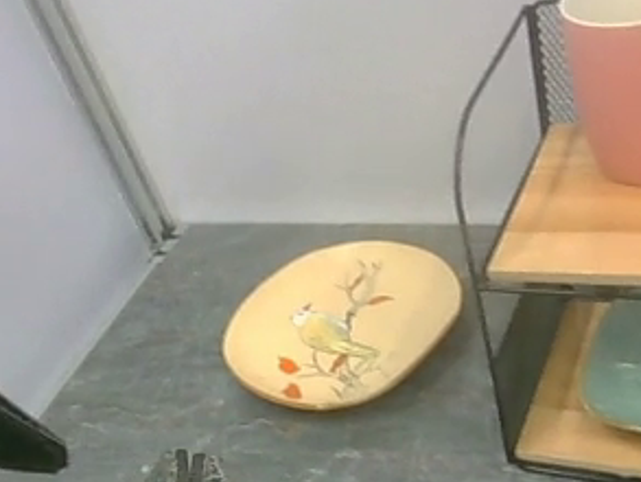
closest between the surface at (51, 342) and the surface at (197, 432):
surface at (197, 432)
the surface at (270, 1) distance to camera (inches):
31.0
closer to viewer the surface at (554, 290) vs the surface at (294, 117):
surface at (554, 290)
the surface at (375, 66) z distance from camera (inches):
31.0
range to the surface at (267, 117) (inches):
34.1
